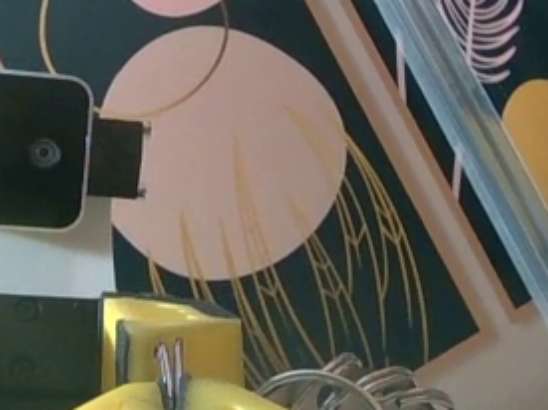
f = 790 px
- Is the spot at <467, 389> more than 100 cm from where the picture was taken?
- No.
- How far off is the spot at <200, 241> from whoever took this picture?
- 77.4 cm.
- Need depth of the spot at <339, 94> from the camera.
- 81.8 cm.
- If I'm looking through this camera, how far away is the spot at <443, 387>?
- 83.6 cm.
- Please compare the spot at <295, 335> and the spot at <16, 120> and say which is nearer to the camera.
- The spot at <16, 120>.
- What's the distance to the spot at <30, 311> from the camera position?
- 19.4 cm.
